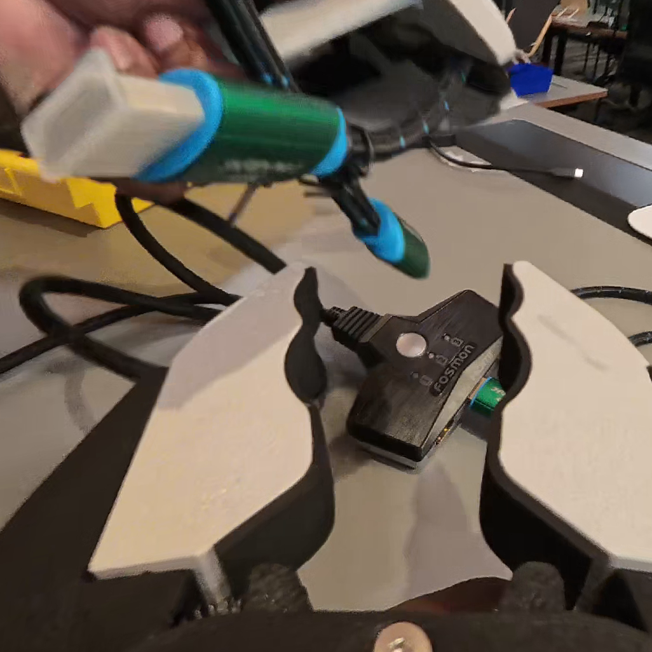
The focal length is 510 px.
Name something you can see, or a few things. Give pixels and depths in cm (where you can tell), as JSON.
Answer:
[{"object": "black adapter box", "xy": [424, 378], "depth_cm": 22.8}, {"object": "clear cap", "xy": [109, 122]}, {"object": "grey bench", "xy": [530, 193], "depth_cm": 43.2}]

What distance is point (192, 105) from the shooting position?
0.206 feet

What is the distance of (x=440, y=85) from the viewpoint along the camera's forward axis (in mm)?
145

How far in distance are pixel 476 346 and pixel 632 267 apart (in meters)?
0.179

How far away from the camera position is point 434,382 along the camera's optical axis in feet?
0.739

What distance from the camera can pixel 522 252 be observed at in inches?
13.97

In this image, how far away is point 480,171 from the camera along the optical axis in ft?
1.566

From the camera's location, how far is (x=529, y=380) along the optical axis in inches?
3.31

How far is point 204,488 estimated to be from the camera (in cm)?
7.6

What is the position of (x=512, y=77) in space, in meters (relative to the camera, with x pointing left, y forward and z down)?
(-0.907, 2.272, -1.196)

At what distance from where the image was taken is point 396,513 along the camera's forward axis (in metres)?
0.208

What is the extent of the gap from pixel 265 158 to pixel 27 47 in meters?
0.143

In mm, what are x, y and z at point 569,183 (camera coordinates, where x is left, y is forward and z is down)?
(-230, 440, -134)
